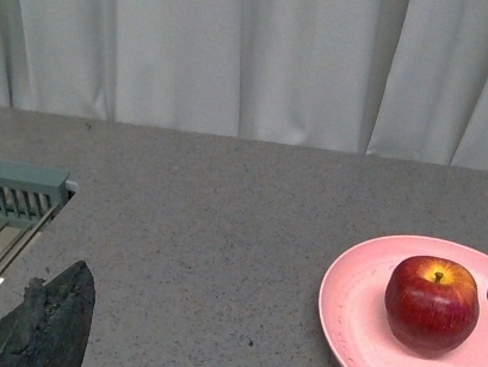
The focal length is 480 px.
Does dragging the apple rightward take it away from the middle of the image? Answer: yes
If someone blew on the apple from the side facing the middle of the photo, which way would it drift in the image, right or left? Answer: right
